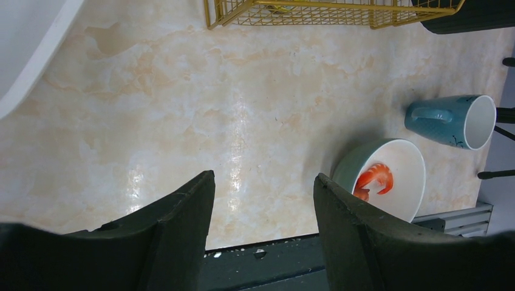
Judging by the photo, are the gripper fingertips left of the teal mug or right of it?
Left.

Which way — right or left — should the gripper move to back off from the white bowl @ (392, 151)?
Left.

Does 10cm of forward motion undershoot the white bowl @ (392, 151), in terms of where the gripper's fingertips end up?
Yes.

